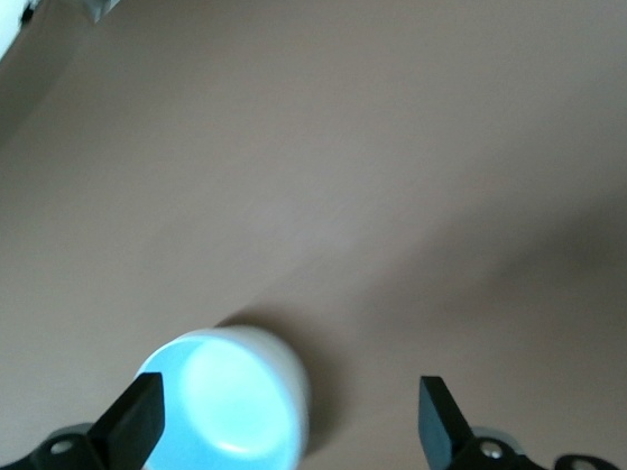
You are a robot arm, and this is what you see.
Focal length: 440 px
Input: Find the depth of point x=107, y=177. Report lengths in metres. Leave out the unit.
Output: 0.359
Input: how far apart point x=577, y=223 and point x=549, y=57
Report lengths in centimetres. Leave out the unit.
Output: 10.6
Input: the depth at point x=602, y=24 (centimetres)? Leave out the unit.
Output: 25.4
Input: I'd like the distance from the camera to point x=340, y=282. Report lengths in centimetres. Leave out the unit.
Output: 31.4
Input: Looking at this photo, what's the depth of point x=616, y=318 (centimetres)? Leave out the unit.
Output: 26.7
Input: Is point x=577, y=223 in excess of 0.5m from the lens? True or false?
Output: false
